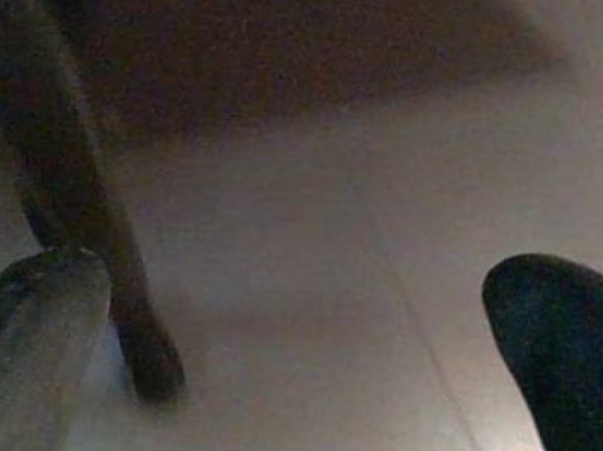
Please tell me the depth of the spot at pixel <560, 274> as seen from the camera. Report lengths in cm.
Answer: Roughly 8.8 cm.
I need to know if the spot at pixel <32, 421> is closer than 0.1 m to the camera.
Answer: Yes.
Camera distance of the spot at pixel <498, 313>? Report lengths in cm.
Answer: Roughly 9.9 cm.
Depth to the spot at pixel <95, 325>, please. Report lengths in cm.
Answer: Roughly 9.1 cm.
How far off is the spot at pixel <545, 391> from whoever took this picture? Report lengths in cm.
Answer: Roughly 9.0 cm.
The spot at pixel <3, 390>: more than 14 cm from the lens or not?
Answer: No.
